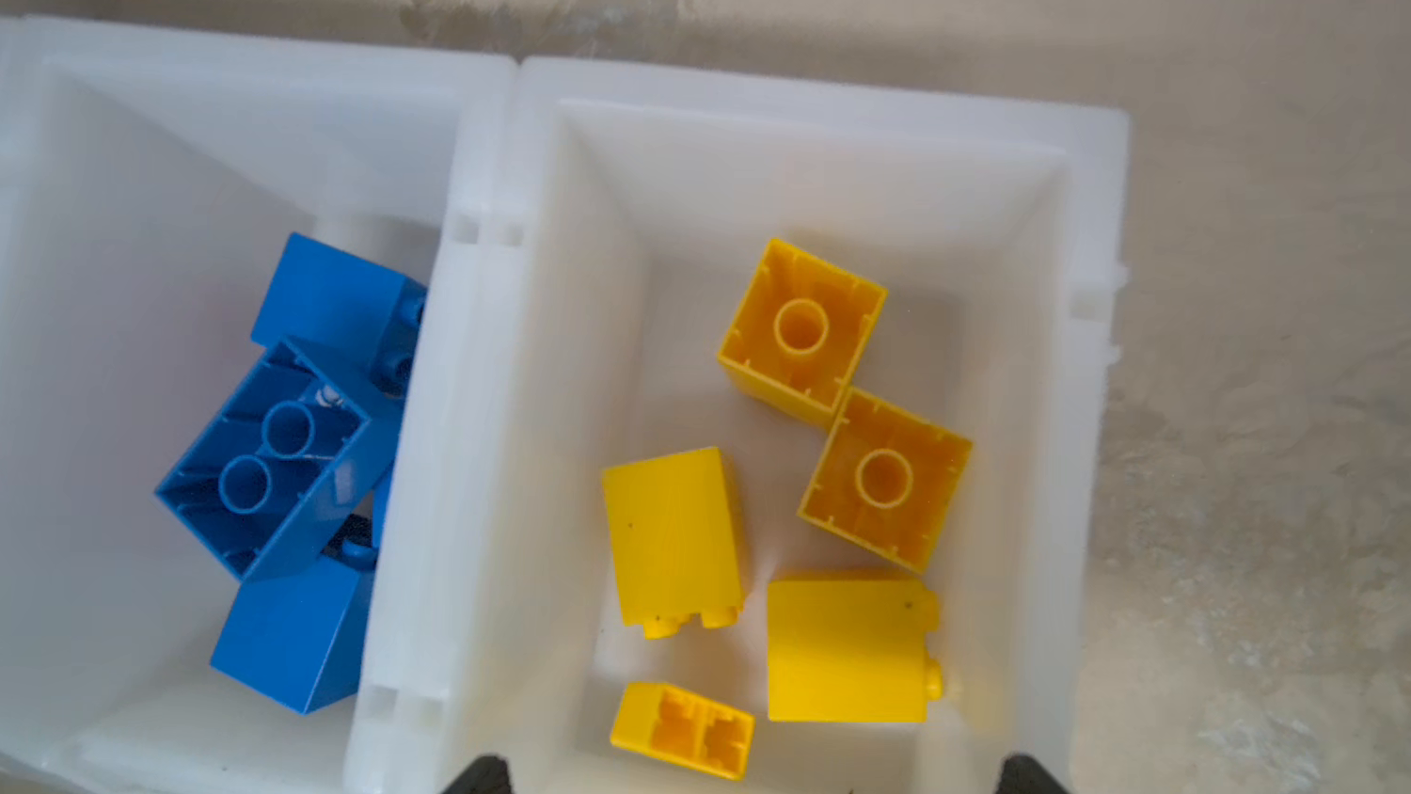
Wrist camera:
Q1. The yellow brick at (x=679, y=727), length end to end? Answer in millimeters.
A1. 38 mm

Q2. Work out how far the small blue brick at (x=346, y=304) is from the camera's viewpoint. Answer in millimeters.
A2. 180 mm

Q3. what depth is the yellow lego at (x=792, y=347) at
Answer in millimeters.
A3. 166 mm

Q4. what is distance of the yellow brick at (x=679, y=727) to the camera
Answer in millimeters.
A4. 177 mm

